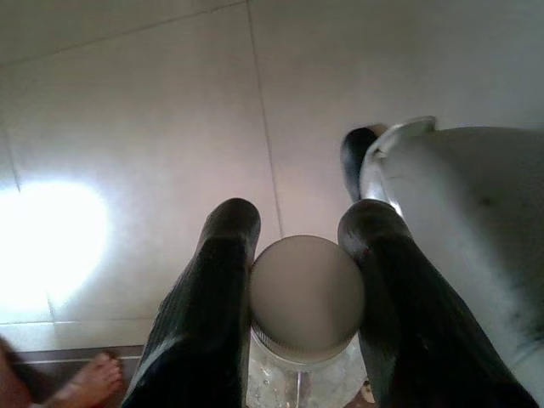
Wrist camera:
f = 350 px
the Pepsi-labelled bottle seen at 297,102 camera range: Not found.
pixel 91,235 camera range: 697 millimetres.
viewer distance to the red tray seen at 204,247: Not in the image.
